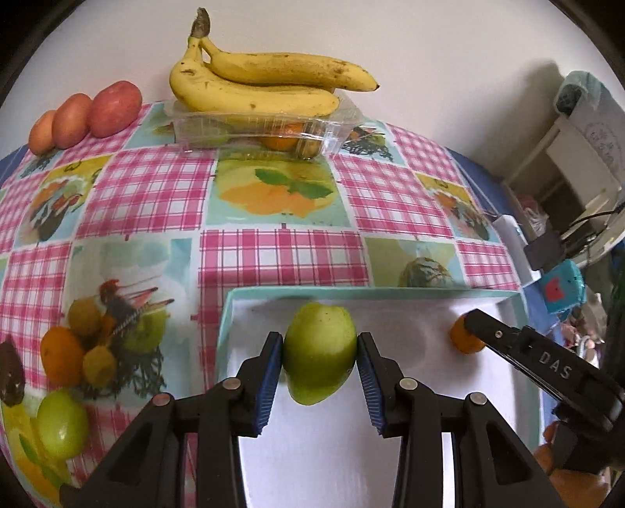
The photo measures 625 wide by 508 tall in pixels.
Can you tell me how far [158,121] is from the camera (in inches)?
8.17

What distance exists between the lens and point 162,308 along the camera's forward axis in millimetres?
131

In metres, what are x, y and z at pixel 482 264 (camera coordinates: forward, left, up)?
(0.231, -0.193, 0.012)

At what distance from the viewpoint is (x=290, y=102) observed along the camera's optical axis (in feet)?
0.56

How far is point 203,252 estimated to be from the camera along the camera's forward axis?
152 millimetres

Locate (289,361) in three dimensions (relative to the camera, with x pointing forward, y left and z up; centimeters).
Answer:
(10.6, 1.3, -4.1)

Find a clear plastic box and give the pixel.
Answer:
(258,131)

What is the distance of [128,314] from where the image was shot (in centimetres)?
12.1

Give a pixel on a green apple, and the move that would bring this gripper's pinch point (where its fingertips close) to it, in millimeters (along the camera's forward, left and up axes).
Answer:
(318,354), offset (-29, -1, 0)

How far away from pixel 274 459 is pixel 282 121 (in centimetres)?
24.7

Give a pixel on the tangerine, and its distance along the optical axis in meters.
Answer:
[463,338], 0.164 meters

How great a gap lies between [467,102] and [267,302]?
1.576ft

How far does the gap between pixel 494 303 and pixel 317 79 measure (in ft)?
1.00

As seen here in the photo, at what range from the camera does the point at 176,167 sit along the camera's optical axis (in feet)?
0.58

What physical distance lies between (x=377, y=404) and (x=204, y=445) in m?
0.06

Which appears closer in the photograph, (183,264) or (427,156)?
(183,264)

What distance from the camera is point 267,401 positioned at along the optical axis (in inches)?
3.13

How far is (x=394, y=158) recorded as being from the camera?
0.29 metres

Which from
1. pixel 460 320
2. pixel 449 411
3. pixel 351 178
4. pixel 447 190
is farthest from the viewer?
pixel 447 190

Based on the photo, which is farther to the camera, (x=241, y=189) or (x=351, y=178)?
(x=351, y=178)
